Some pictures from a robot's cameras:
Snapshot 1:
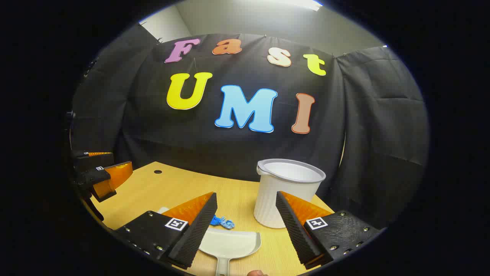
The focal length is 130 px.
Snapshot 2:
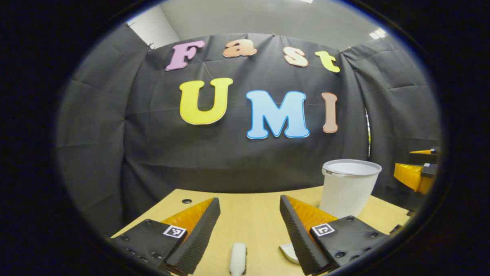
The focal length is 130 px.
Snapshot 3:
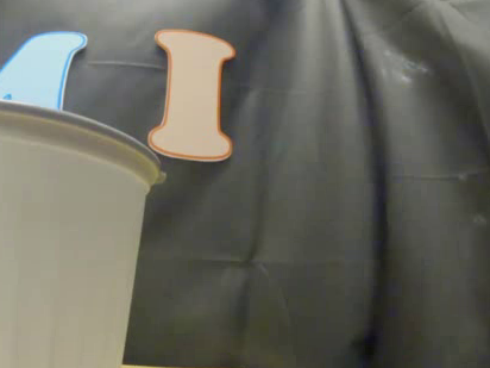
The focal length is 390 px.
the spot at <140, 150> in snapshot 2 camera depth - 29.7 inches.
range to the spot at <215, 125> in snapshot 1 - 27.4 inches.
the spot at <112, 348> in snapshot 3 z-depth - 8.2 inches.
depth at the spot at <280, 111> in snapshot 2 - 32.3 inches.
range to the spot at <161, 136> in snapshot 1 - 26.7 inches.
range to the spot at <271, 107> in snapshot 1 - 27.3 inches.
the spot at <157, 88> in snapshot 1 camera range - 24.6 inches.
